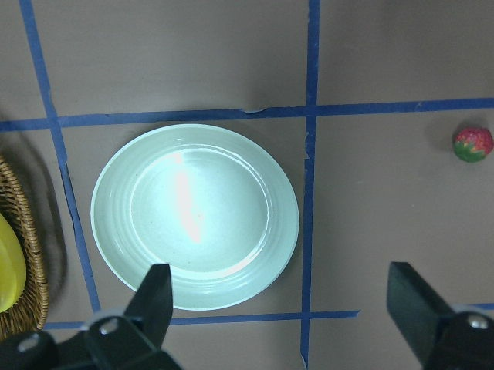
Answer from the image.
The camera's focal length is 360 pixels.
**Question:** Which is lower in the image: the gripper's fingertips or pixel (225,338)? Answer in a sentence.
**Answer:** In the image, pixel (225,338) appears lower than the gripper's fingertips.

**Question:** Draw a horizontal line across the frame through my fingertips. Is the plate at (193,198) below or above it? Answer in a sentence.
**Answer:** In the frame, the plate at (193,198) is above the fingertips.

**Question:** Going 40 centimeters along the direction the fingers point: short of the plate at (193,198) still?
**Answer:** No

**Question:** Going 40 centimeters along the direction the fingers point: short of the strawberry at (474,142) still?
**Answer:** No

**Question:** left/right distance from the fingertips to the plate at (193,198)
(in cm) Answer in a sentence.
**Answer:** Lining my fingers up with the plate at (193,198) takes a sideways move of 7.5 centimeters left.

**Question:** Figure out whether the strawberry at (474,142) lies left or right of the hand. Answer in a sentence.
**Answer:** Relative to my fingers, the strawberry at (474,142) is on my right.

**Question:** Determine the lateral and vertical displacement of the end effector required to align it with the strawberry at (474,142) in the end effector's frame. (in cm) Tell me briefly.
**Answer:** Shift 18.1 centimeters right and 4.1 centimeters up.

